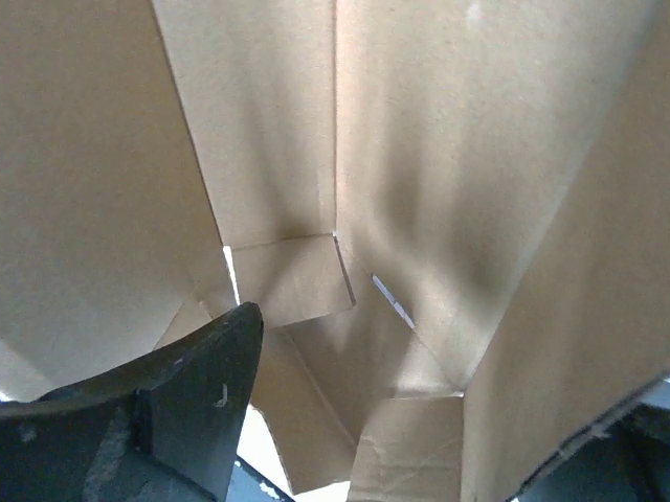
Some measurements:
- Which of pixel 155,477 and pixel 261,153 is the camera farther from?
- pixel 261,153
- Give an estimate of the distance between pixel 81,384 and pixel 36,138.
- 5.7 cm
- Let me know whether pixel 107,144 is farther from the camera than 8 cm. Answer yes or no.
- yes
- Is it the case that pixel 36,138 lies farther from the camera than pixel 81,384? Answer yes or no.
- yes
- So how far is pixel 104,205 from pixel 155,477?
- 7.7 cm
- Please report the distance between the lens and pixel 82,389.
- 8.2 cm
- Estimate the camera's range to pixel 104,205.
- 12.8 cm
